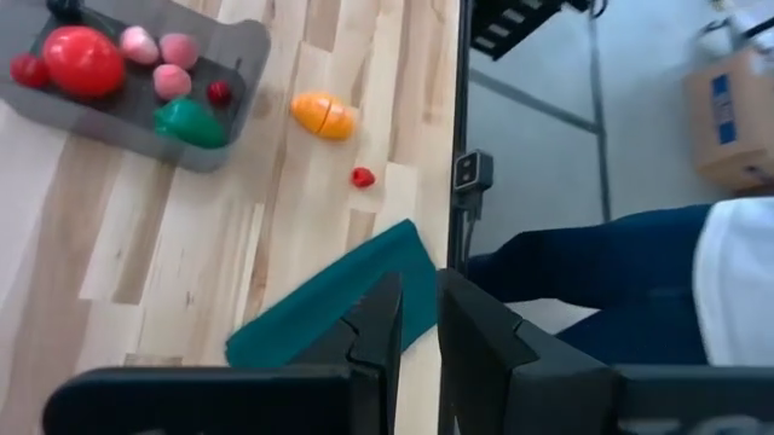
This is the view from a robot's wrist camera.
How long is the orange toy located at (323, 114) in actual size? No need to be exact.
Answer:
~7 centimeters
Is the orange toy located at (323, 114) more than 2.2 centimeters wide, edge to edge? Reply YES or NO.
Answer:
YES
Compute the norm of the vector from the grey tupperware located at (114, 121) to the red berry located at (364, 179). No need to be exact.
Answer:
~24 centimeters
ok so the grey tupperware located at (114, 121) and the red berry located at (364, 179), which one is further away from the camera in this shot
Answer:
the red berry
